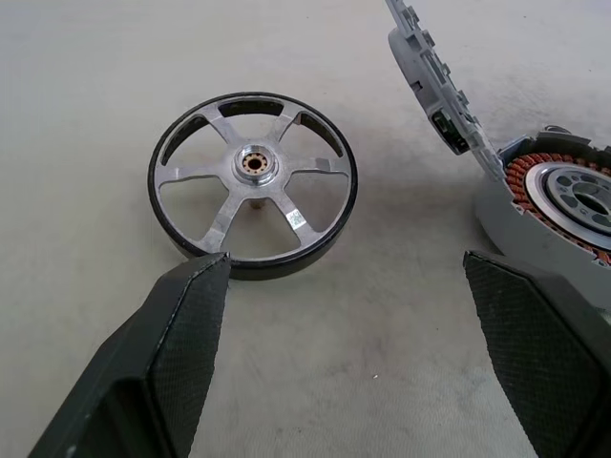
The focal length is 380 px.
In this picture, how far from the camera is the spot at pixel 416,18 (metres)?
Around 0.127m.
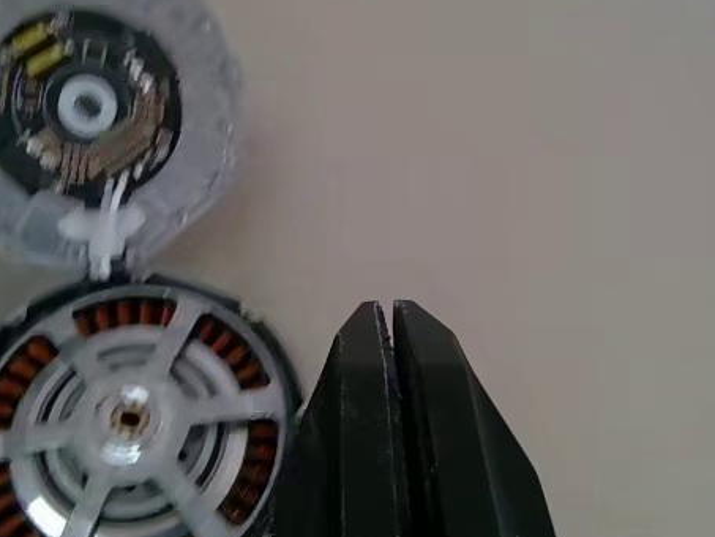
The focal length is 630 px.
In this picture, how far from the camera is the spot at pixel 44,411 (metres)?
Around 0.153m.
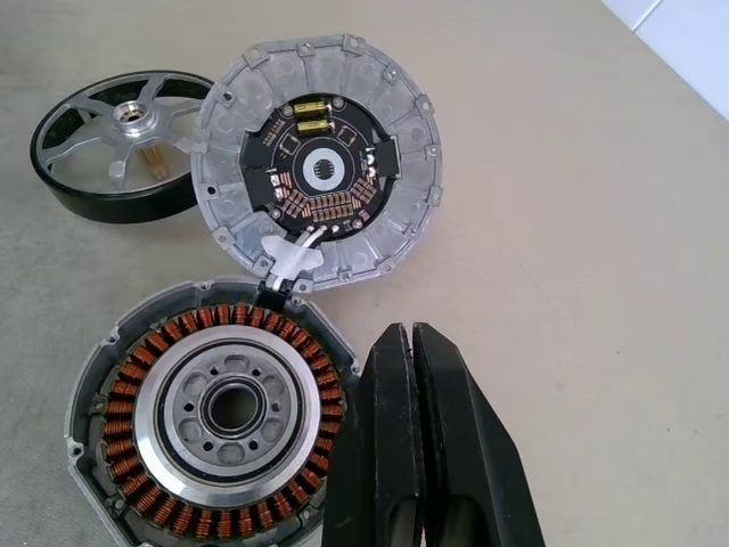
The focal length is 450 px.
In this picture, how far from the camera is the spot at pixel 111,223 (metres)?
Around 0.177m.
